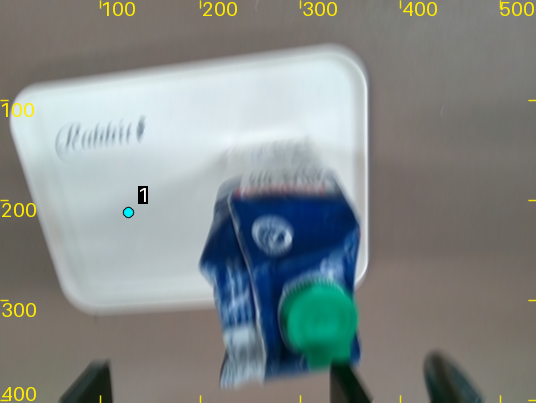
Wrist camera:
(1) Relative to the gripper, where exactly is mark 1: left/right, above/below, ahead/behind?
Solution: left 97 mm; up 57 mm; forward 193 mm
